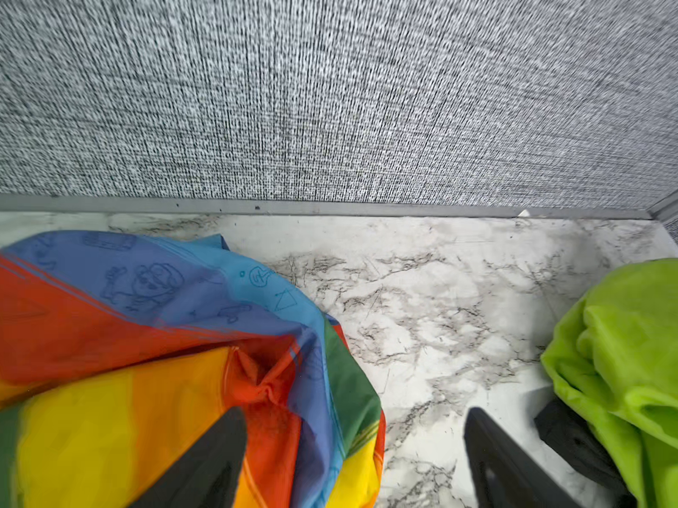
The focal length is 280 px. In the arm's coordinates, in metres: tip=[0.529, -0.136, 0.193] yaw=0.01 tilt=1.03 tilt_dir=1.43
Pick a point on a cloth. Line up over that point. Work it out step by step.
Cloth: pixel (73, 305)
Where the gripper would land: (319, 431)
Gap right in the image ≈ -0.157 m
Gap up in the image ≈ 0.067 m
Image right, in the arm's axes = (cos(yaw), sin(yaw)) = (cos(0.01), sin(0.01)) = (1.000, 0.010)
Image up, in the arm's axes = (-sin(yaw), cos(yaw)) = (-0.010, 1.000)
Move = gap right · image right + gap up · image up = -0.157 · (1.000, 0.010) + 0.067 · (-0.010, 1.000) = (-0.158, 0.065) m
Goal = tip + move = (0.529, -0.136) + (-0.158, 0.065) = (0.371, -0.071) m
Length of the move = √((-0.158)² + 0.065²) = 0.171 m
Lined up already (within 0.02 m)? 0.171 ≥ 0.02, so no
